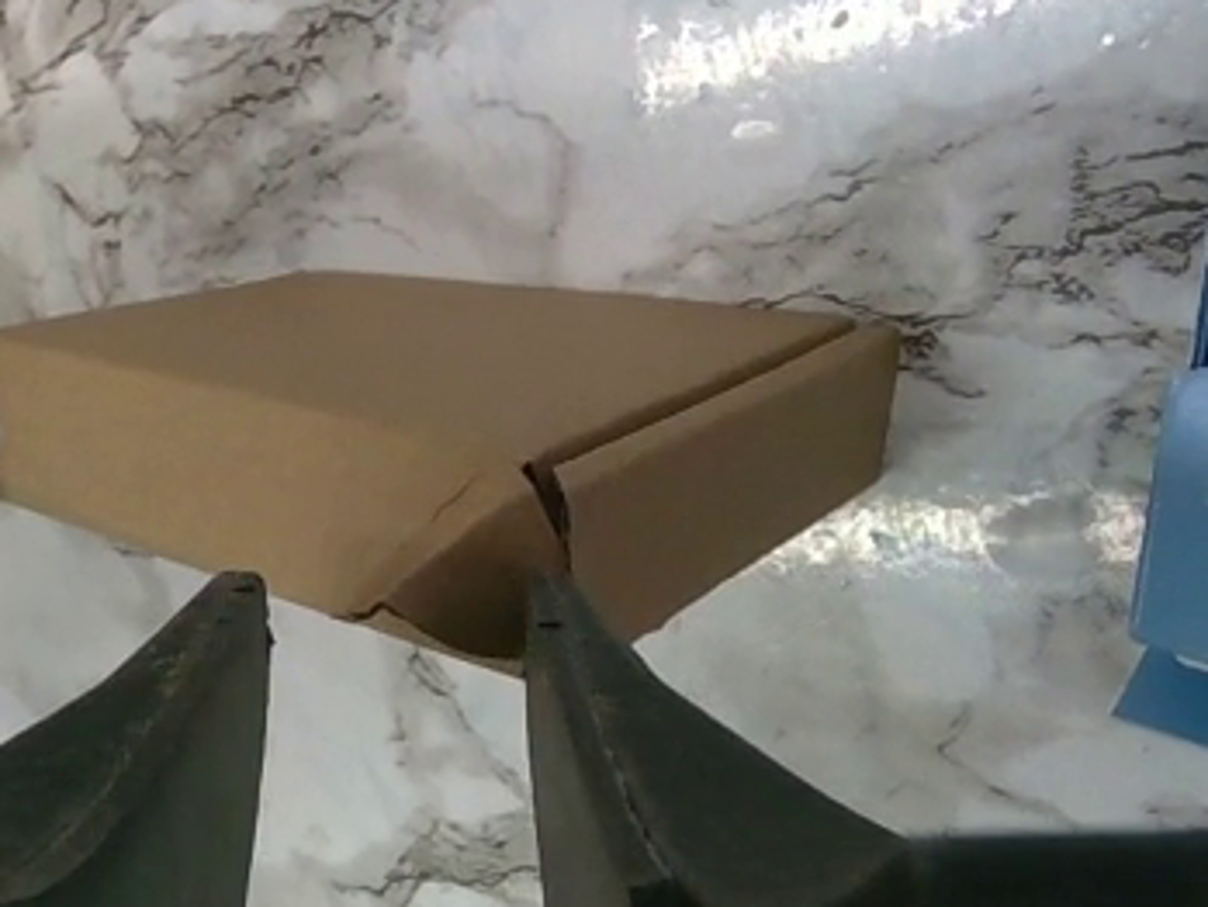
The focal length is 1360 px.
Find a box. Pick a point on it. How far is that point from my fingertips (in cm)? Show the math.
Where the fingertips would meet: at (393, 599), depth ≈ 14.9 cm
Box: at (406, 448), depth ≈ 15.9 cm
Ahead = object depth − fingertip depth = 15.9 − 14.9 = 1.0 cm
Right of the fingertips ≈ 0.1 cm
Down from the fingertips ≈ -1.6 cm
Total distance = √(ahead² + right² + down²) = √(1.0² + 0.1² + (-1.6)²) = 1.9 cm
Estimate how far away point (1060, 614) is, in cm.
19.9
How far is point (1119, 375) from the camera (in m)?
0.185
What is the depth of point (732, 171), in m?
0.217
